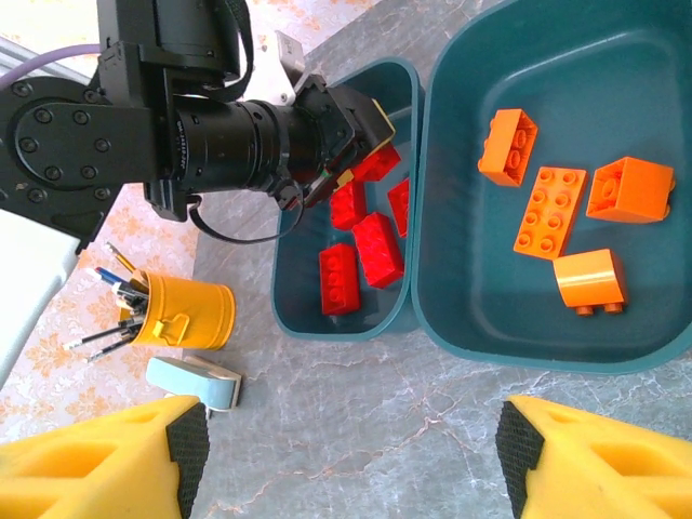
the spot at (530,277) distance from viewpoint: 0.300 meters
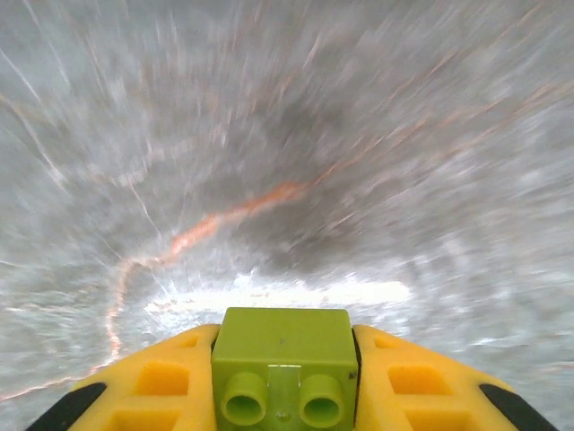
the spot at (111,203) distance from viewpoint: 0.130 meters
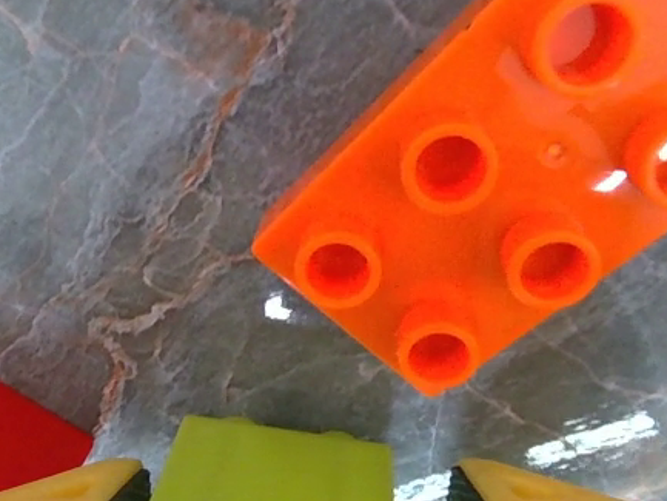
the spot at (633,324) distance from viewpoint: 0.083 meters
